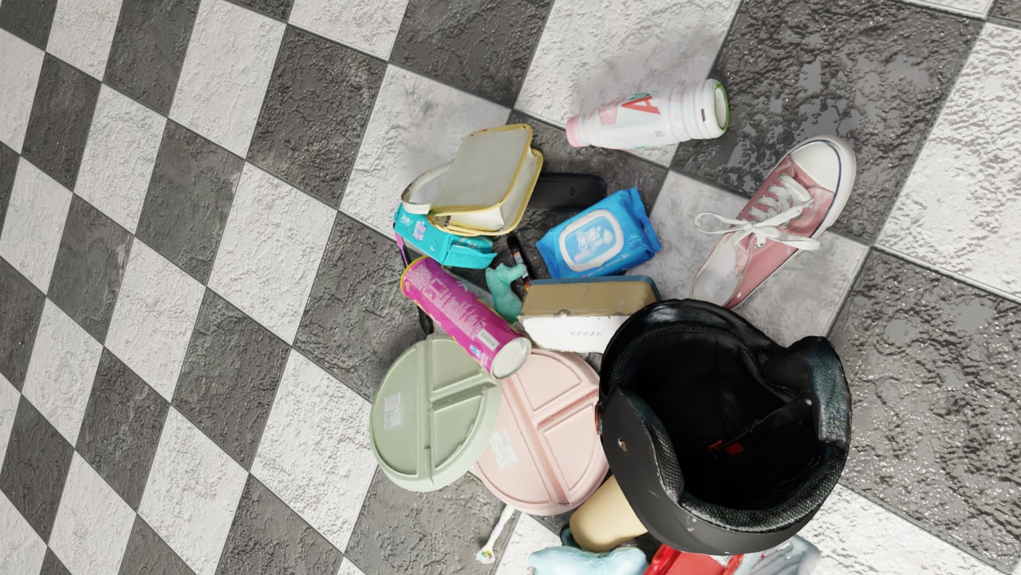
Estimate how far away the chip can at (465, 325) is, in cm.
101.0
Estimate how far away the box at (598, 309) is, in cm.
90.7
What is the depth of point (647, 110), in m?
0.866
